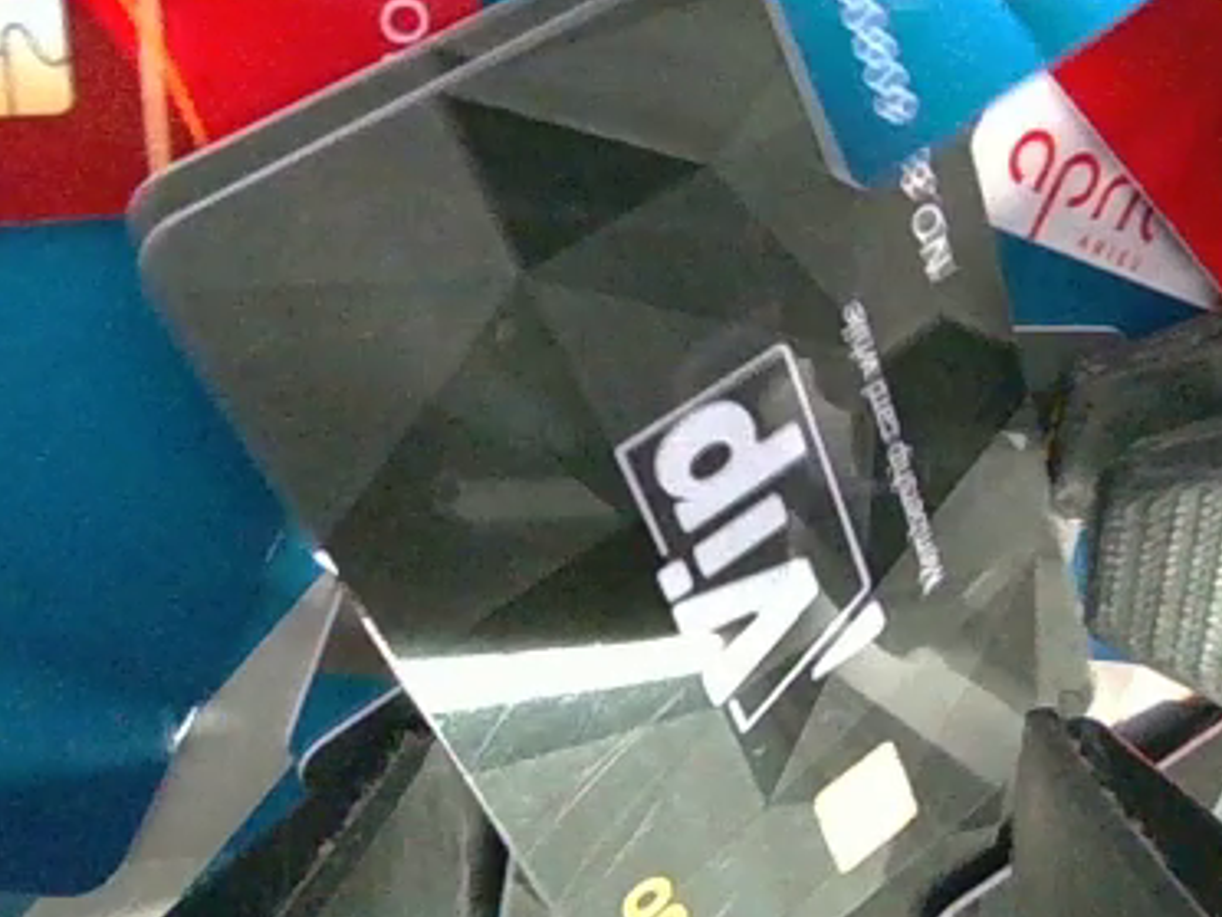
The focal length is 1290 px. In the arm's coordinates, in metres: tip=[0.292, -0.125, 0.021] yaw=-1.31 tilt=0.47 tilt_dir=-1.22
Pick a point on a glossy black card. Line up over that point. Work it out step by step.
Glossy black card: at (642, 409)
Where the gripper would land: (694, 735)
Error right in the picture ~ -0.004 m
Error up in the picture ~ 0.029 m
Picture right, in the arm's axes = (cos(yaw), sin(yaw)) = (cos(-1.31), sin(-1.31)) = (0.258, -0.966)
Picture up, in the arm's axes = (-sin(yaw), cos(yaw)) = (0.966, 0.258)
Move = error right * picture right + error up * picture up = -0.004 * (0.258, -0.966) + 0.029 * (0.966, 0.258) = (0.027, 0.011) m
Goal = tip + move = (0.292, -0.125) + (0.027, 0.011) = (0.319, -0.114) m
Distance to move = sqrt(0.027**2 + 0.011**2) = 0.029 m
Lined up to begin with (within 0.02 m)? 0.029 >= 0.02, so no
